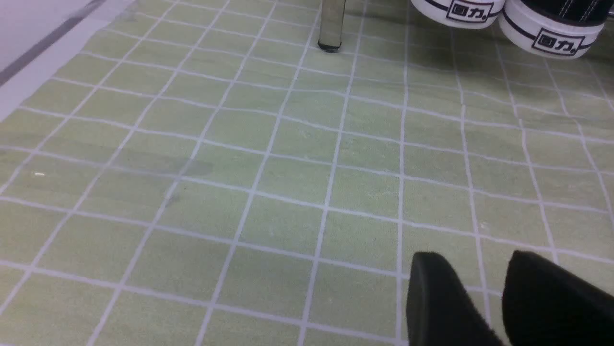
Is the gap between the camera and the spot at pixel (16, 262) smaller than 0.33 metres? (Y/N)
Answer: Y
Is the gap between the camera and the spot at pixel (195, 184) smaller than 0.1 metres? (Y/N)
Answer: N
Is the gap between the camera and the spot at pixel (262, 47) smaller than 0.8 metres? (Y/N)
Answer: Y
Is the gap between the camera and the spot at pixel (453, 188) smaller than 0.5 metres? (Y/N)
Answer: Y
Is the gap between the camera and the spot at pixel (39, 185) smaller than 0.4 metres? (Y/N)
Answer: Y
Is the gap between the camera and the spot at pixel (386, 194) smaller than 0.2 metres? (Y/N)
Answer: N
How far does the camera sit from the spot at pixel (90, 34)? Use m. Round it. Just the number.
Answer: 0.40
